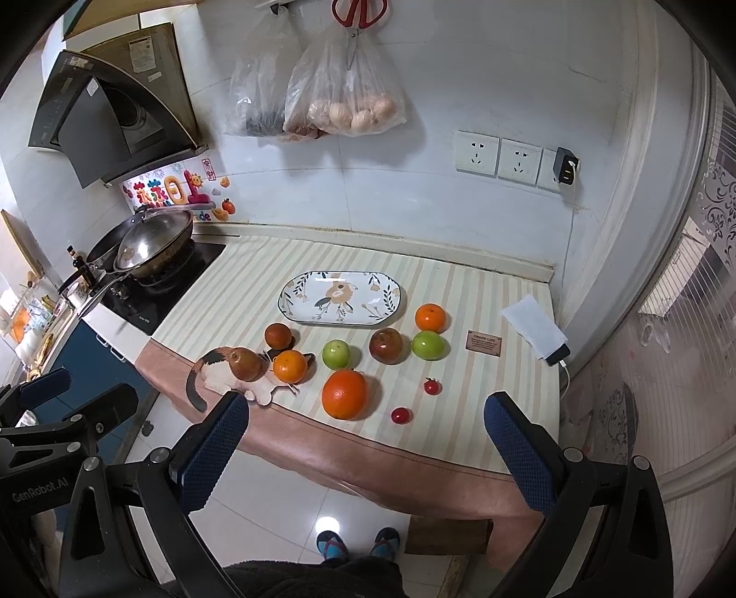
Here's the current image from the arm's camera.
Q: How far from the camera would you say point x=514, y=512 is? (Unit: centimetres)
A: about 32.0cm
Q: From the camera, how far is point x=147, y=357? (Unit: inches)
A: about 22.9in
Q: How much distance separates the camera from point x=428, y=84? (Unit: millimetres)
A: about 402mm
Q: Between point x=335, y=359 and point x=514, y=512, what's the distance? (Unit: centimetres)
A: about 41.0cm
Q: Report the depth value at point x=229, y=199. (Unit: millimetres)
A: about 798mm
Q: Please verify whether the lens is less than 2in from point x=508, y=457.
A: no
